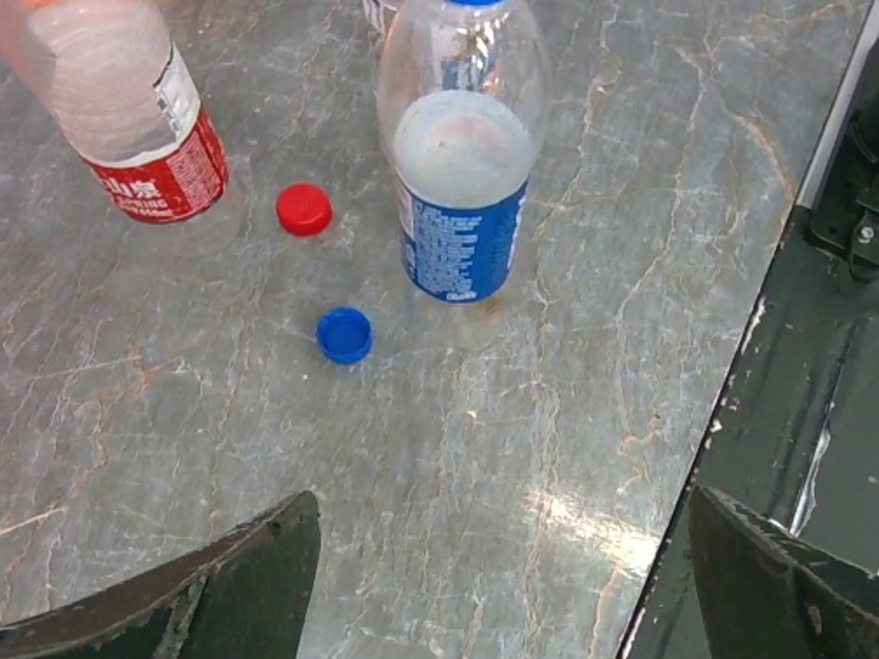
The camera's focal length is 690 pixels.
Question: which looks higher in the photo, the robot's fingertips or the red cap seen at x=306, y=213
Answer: the red cap seen at x=306, y=213

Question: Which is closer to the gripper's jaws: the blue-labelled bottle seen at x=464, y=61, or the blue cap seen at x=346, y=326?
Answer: the blue-labelled bottle

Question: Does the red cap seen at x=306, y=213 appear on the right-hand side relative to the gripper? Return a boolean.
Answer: false

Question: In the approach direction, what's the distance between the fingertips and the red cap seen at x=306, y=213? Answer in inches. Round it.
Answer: 11 inches

